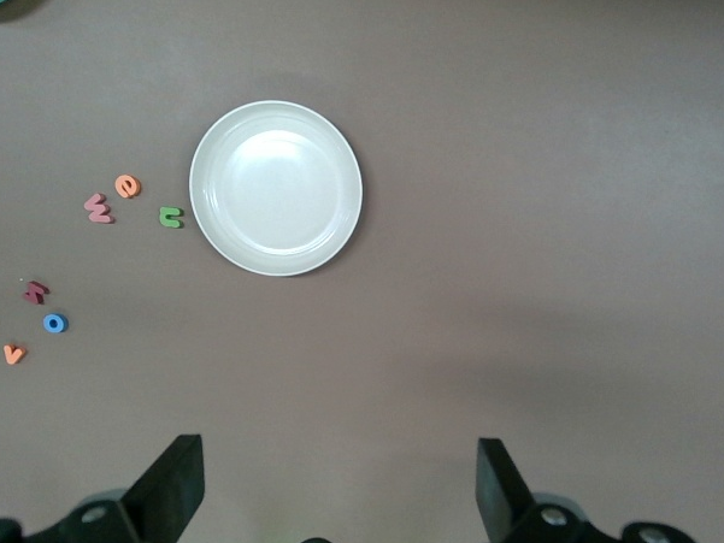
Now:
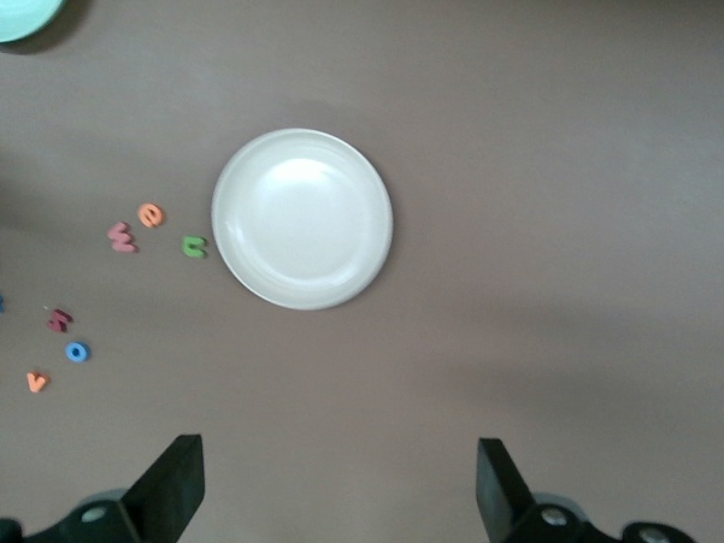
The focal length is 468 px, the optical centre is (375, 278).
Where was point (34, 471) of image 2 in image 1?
[12, 443]
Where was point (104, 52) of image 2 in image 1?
[76, 22]
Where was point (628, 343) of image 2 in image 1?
[586, 306]
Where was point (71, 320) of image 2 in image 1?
[48, 292]
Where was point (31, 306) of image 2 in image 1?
[7, 278]
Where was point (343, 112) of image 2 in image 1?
[316, 85]
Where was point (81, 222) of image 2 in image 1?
[56, 193]
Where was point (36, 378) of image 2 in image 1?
[13, 350]
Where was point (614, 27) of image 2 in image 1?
[571, 5]
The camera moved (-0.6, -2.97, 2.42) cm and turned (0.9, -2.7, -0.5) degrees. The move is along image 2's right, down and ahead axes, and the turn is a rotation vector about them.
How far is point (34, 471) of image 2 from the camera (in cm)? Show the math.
Same point in image 1: (12, 443)
Lens distortion: small
With the camera's turn undone = (12, 443) rotated by (-0.9, 2.7, 0.5) degrees = (43, 442)
Parallax in y = 442 - 471 = -29 px
Pixels from centre = 442 - 278 = 164 px
Depth = (focal length · move down - pixels from centre · move ahead) / parallax = (468 · (-2.97) - 164 · 2.42) / (-29) = (-1389.96 - 396.88) / (-29) = -1786.84 / (-29) = 61.6 cm
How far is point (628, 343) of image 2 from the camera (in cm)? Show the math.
Same point in image 1: (586, 306)
Lens distortion: small
With the camera's turn undone = (586, 306) rotated by (-0.9, 2.7, 0.5) degrees = (613, 316)
Parallax in y = 316 - 343 = -27 px
Pixels from centre = 316 - 278 = 38 px
Depth = (focal length · move down - pixels from centre · move ahead) / parallax = (468 · (-2.97) - 38 · 2.42) / (-27) = (-1389.96 - 91.96) / (-27) = -1481.92 / (-27) = 54.9 cm
